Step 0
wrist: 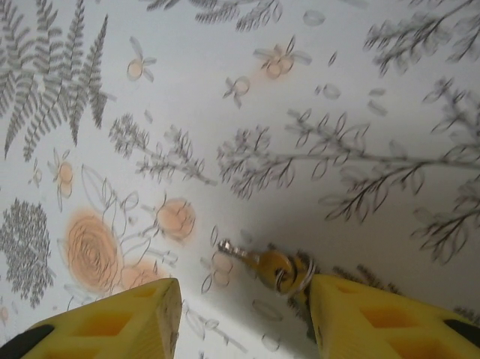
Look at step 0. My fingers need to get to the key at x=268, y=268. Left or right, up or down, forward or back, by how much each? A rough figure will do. Right 0.01 metres / up 0.00 metres / forward 0.01 metres.
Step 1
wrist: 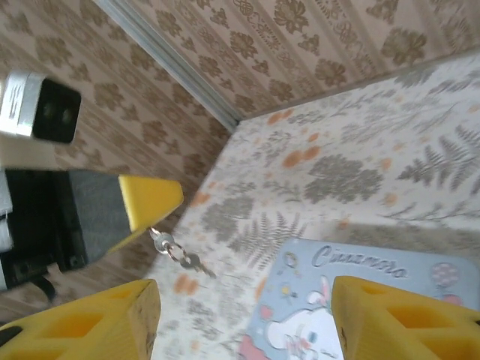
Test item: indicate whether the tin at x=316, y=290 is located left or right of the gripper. Right.
